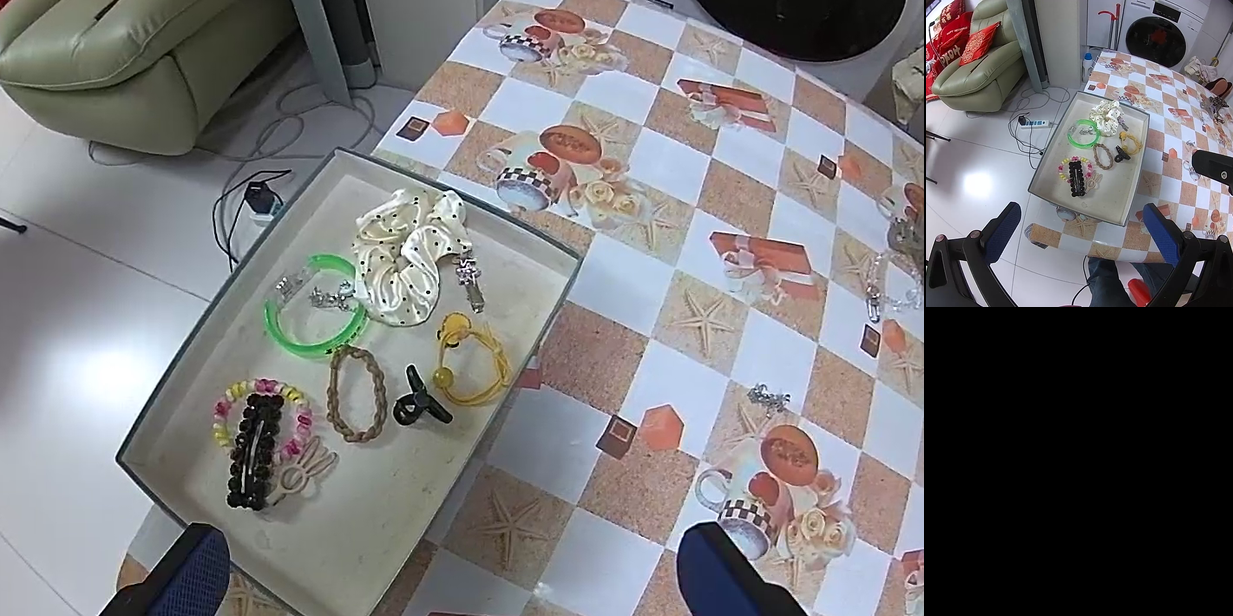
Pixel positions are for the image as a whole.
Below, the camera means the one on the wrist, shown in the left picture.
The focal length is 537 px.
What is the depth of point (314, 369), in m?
0.36
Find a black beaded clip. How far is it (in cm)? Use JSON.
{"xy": [251, 449], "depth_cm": 33.9}
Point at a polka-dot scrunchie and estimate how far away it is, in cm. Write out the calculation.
Pixel: (410, 259)
Edge pixels: (412, 195), (412, 325)
Size in pixels = 325 - 195 = 130 px
Real size: about 8.9 cm
Depth = focal length * real size / size in pixels = 537 * 8.9 / 130 = 36.8 cm
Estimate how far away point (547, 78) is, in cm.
43.5
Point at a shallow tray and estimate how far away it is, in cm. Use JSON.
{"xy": [189, 384], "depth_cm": 36.8}
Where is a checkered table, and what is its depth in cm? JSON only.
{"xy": [640, 324], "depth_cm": 36.3}
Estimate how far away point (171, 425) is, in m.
0.36
